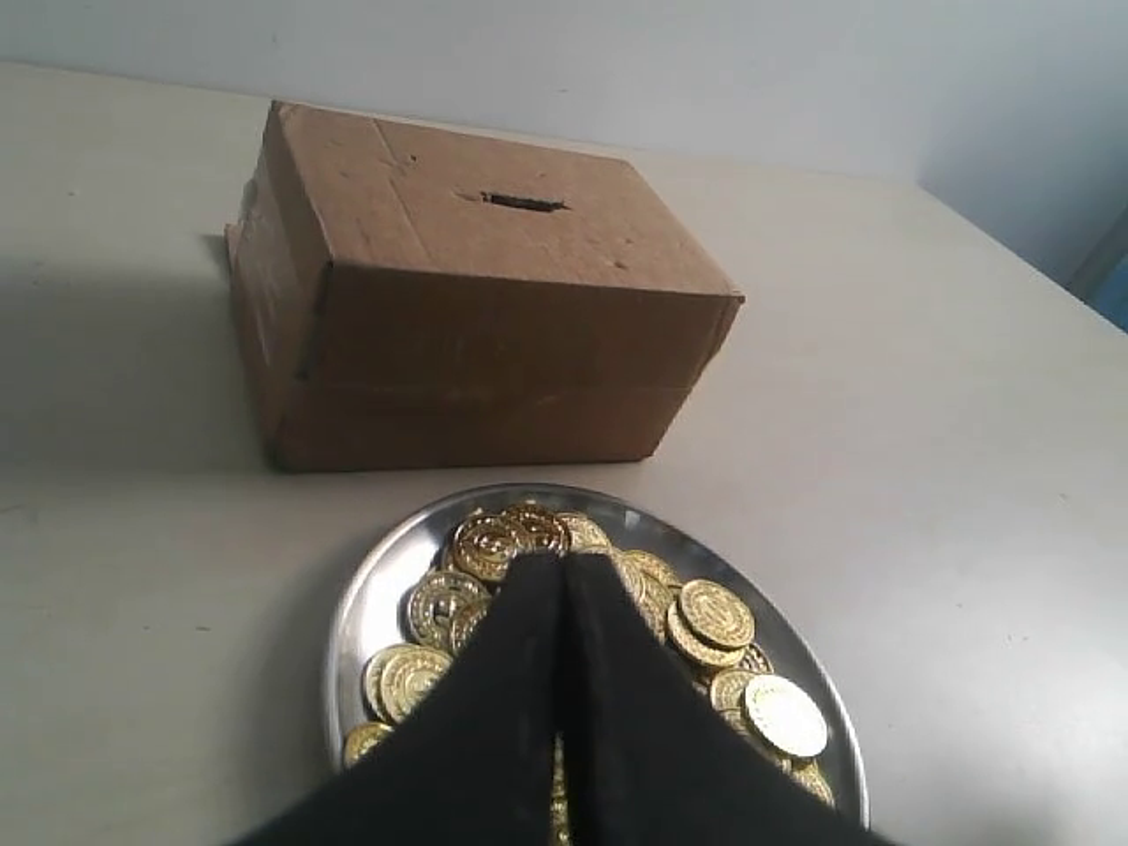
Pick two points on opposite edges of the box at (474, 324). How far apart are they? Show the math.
Physical size ≈ 16.7 cm
Endpoints: (451, 465), (506, 142)
Size in the image = √((506 − 451)² + (465 − 142)²) = 328 px
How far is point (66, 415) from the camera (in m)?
0.349
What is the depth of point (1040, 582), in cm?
49.5
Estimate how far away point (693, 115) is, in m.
0.860
